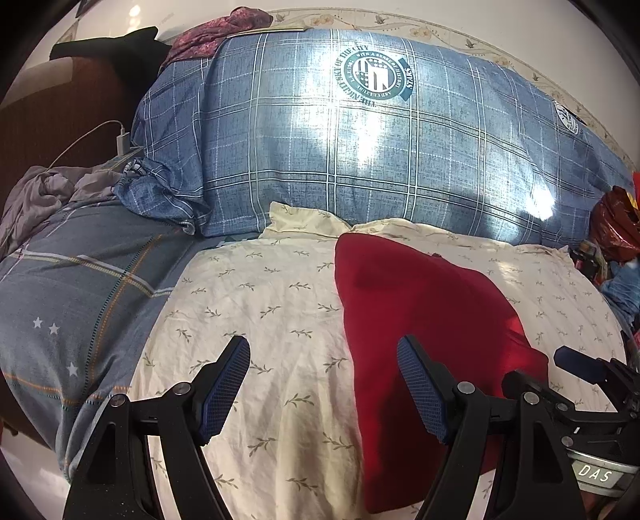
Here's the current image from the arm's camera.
What's the front-to-back distance from the cream pillow near (260, 320) to the big blue plaid pillow near (360, 140), relative to the camera in inches? 6.1
What's the front-to-back distance from the spot at (352, 382) to the spot at (253, 209), relative to the camera in inches? 10.5
What's the front-to-back distance from the spot at (121, 296) to the spot at (271, 114), relative to the camera in inches? 6.2
